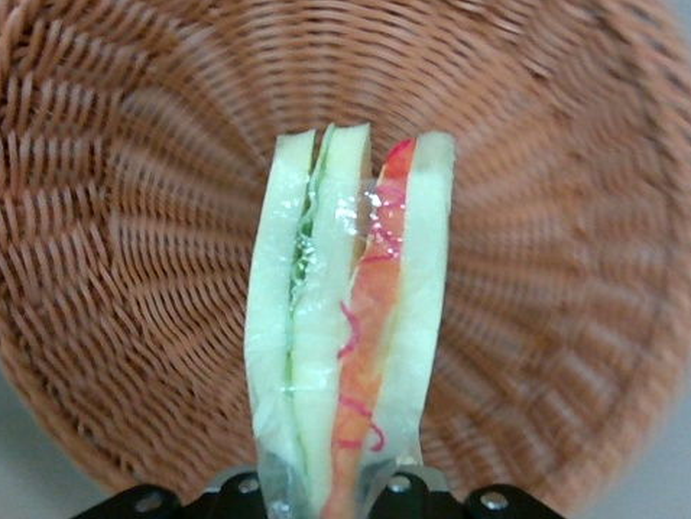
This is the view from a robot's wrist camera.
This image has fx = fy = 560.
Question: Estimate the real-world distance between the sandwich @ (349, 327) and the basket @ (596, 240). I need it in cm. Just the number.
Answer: 14.4

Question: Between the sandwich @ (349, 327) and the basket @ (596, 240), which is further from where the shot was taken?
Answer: basket

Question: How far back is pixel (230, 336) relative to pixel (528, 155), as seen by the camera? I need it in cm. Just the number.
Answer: 4.1

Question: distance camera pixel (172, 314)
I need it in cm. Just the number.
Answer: 27.4

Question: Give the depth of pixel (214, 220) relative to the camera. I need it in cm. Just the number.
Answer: 26.0

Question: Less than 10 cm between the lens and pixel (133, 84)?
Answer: No.

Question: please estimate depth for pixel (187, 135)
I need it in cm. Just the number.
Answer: 25.2

